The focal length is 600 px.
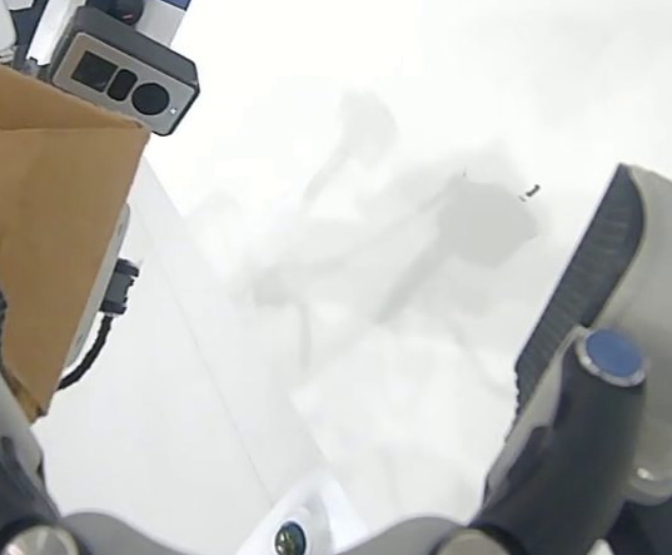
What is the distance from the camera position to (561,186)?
320 millimetres

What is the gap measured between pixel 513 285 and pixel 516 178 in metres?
0.06

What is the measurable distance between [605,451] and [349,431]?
0.33 metres

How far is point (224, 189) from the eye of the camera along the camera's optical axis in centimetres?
52.4

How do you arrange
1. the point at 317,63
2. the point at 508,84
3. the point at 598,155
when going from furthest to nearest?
the point at 317,63 > the point at 508,84 > the point at 598,155

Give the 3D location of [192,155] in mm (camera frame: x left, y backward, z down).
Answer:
(133, -574, -116)

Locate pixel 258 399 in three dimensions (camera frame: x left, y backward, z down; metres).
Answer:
(0.174, -1.517, 0.292)

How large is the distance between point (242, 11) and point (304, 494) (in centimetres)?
61.9

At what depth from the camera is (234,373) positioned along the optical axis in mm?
1598

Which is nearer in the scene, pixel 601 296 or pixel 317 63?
pixel 601 296

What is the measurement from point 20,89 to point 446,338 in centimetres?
27.3

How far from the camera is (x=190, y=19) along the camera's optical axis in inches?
24.24

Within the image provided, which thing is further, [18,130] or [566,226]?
[566,226]

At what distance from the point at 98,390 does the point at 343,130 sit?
195.8 cm

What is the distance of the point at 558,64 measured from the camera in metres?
0.33

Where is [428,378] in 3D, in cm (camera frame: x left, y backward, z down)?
(-5.4, -36.1, 5.5)

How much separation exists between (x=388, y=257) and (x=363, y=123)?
0.10 m

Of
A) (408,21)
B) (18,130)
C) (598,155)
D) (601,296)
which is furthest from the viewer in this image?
(408,21)

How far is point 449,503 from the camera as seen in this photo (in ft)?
1.13

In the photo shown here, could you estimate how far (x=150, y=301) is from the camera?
1.97m

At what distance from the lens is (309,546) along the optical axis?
2.624 ft

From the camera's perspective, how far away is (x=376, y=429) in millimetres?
383

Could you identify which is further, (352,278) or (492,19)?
(352,278)
